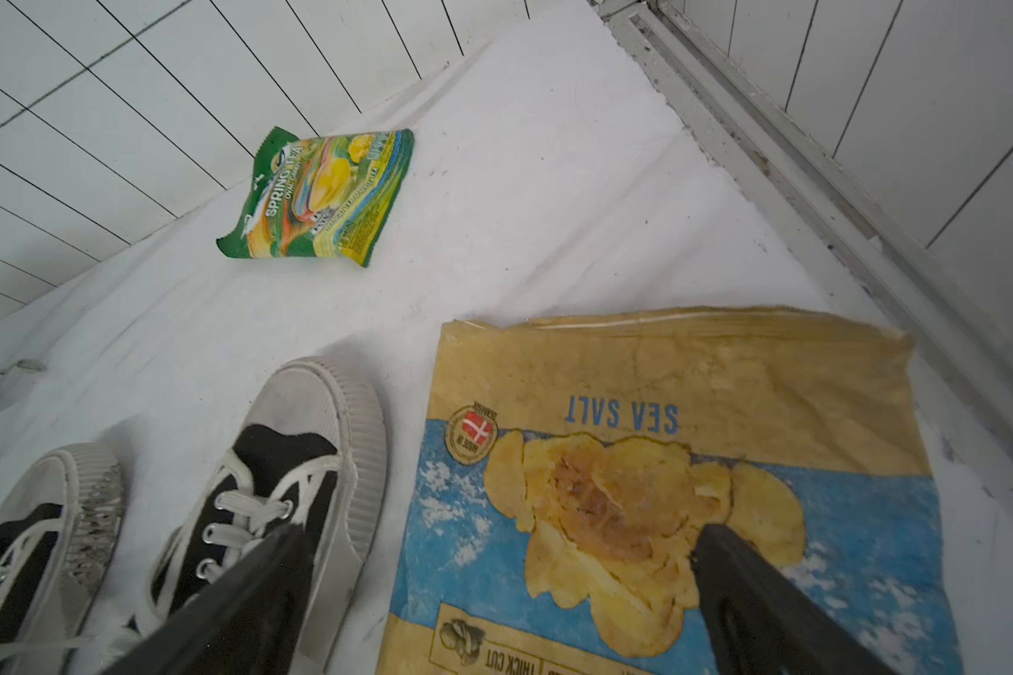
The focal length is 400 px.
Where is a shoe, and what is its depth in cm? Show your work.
Position in the image: (302, 470)
Opposite edges: (204, 489), (368, 550)
Apparent span = sqrt((368 - 204)**2 + (550 - 489)**2) = 175 px
Actual span ~ 9.6 cm
Distance from the camera = focal length * actual span / apparent span = 400 * 9.6 / 175 = 21.9 cm
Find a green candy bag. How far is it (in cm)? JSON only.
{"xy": [326, 182], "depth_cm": 35.0}
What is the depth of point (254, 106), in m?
0.42
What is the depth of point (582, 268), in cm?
25.5
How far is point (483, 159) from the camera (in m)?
0.33
